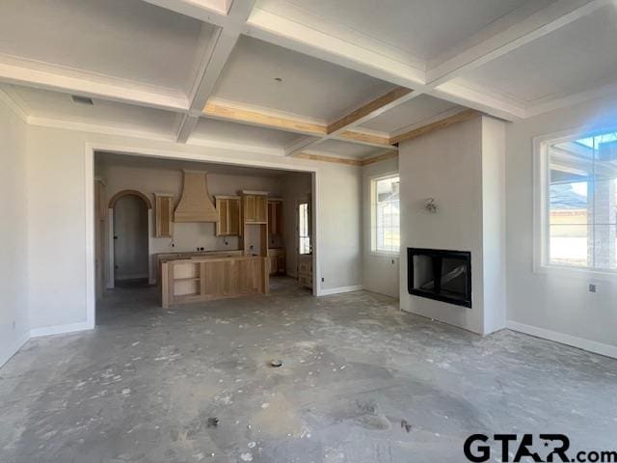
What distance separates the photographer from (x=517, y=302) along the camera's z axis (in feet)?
13.1

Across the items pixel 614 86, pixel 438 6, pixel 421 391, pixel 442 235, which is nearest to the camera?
pixel 438 6

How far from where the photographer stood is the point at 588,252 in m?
3.42

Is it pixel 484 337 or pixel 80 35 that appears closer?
pixel 80 35

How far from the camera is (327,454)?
6.06 feet

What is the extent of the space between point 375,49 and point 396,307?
4.00m

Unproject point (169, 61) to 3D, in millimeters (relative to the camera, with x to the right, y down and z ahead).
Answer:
(-1286, -1571, 2771)

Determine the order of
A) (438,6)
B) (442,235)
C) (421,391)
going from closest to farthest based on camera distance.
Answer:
(438,6) → (421,391) → (442,235)

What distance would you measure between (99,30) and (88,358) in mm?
3173

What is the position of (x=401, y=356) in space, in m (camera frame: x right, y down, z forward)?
(1.01, 1.35, 3.25)

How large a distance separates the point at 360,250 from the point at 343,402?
14.7ft

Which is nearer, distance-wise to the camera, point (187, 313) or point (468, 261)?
point (468, 261)

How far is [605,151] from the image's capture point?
328 centimetres

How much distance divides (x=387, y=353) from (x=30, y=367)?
369 cm

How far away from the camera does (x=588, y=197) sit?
3.41 m

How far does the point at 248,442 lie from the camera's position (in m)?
1.96

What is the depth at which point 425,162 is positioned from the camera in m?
4.57

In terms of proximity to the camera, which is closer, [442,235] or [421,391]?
[421,391]

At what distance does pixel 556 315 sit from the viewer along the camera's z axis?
142 inches

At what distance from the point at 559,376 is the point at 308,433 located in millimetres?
2443

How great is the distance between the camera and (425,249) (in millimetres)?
4566

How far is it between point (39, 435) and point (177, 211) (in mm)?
6103

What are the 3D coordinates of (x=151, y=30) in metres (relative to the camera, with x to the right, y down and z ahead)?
(-1.21, -1.55, 2.31)
